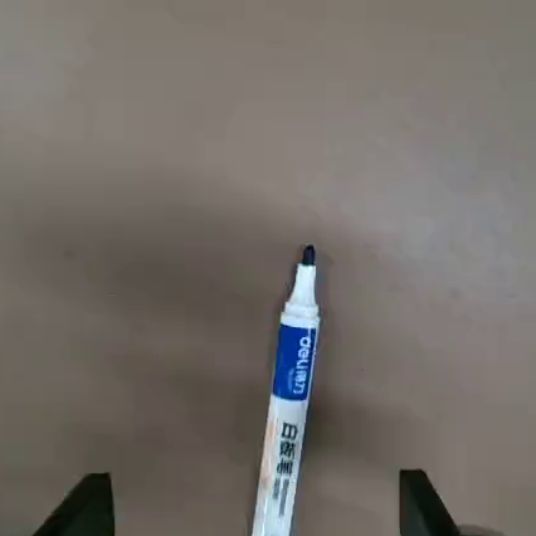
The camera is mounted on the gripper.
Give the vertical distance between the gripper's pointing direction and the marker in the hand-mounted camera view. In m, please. up: 0.004
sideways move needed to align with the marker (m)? right: 0.008
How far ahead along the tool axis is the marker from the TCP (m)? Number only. 0.033
